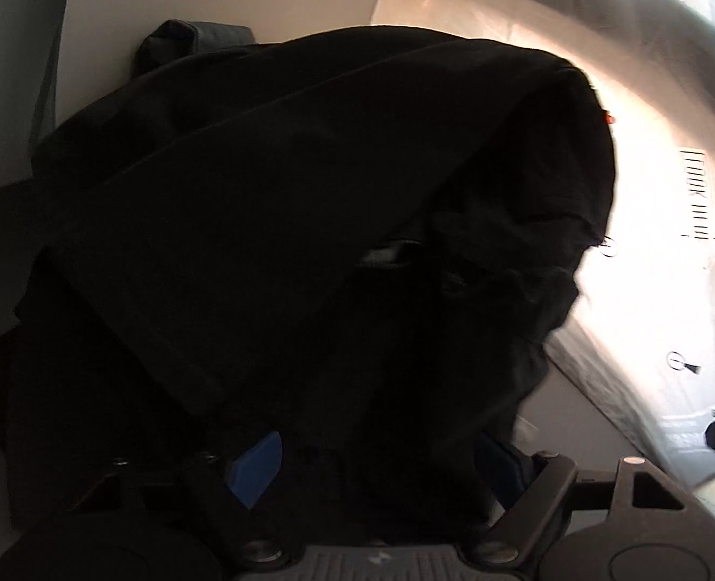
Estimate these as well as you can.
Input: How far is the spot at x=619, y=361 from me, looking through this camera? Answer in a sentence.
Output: The depth is 49.3 cm.
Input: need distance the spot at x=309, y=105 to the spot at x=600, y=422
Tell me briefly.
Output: Best guess: 54.8 cm.
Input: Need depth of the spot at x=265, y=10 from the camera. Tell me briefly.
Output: Close to 35.2 cm.
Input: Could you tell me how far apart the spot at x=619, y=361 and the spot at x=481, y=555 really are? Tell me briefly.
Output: Approximately 57.5 cm.
